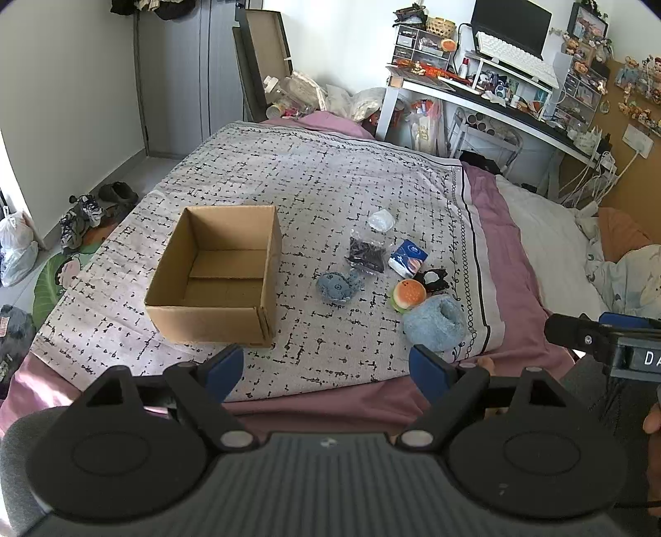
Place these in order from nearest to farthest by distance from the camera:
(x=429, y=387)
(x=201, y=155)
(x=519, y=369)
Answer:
(x=429, y=387), (x=519, y=369), (x=201, y=155)

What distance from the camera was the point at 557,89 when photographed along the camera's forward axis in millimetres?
823

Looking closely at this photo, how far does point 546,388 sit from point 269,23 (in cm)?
142.3

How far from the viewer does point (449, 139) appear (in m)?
1.24

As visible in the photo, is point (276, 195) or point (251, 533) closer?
point (251, 533)

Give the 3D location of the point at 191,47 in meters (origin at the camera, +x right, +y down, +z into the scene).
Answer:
(-0.686, -1.152, 1.121)

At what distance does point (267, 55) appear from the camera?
975mm

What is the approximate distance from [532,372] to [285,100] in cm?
123.0

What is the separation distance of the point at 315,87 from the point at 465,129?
61.1 centimetres

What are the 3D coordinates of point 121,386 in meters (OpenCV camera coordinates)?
(-0.062, 0.033, 0.072)

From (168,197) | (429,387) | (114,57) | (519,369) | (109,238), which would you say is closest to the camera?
(429,387)

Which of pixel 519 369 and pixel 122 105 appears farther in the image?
pixel 122 105

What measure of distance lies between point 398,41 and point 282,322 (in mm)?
1113

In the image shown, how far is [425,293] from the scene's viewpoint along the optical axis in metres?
0.47

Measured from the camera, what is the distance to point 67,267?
0.96 meters

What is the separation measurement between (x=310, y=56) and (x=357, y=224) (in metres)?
1.04

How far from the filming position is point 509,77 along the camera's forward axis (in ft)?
3.08

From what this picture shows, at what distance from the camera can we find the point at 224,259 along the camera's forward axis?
49.7 cm

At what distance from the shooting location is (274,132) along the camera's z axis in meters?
0.85

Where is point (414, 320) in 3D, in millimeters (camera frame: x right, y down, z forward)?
(117, 60, 399)

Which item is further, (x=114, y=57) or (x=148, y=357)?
(x=114, y=57)

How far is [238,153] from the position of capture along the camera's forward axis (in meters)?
0.76

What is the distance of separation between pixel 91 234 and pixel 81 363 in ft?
3.64
